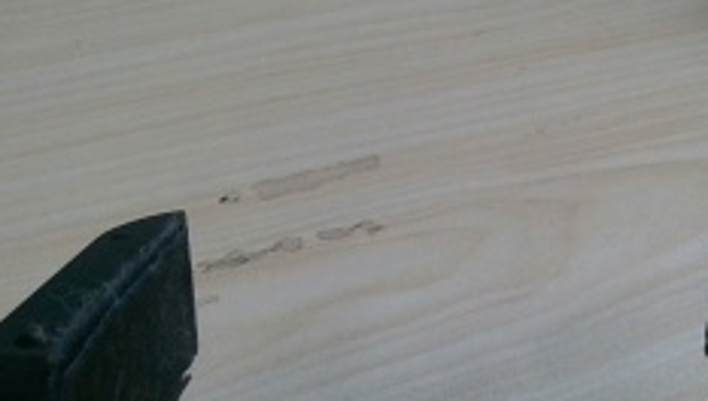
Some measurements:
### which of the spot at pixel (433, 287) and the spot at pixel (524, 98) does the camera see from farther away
The spot at pixel (524, 98).

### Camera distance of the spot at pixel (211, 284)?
About 188 mm.

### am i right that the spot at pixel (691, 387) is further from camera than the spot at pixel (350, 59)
No.

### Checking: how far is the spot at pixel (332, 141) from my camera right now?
About 224 mm.

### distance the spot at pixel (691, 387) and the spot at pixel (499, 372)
About 46 mm.

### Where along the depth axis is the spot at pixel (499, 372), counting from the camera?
About 162 mm.

